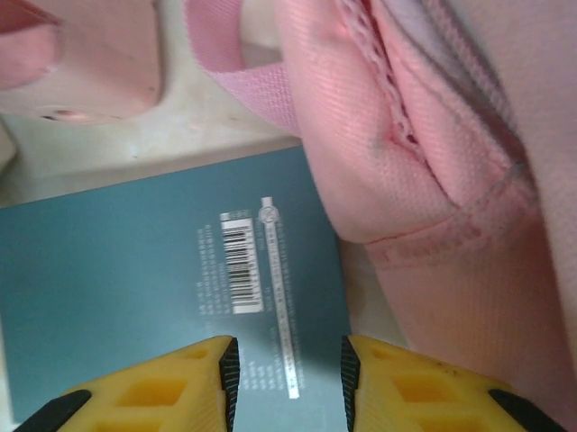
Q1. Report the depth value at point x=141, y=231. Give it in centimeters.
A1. About 12.6 centimeters

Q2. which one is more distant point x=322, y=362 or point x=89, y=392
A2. Point x=322, y=362

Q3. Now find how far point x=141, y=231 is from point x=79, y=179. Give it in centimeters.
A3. About 5.0 centimeters

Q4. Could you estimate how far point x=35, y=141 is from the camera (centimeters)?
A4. About 15.8 centimeters

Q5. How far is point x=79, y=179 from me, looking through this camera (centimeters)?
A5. About 15.1 centimeters

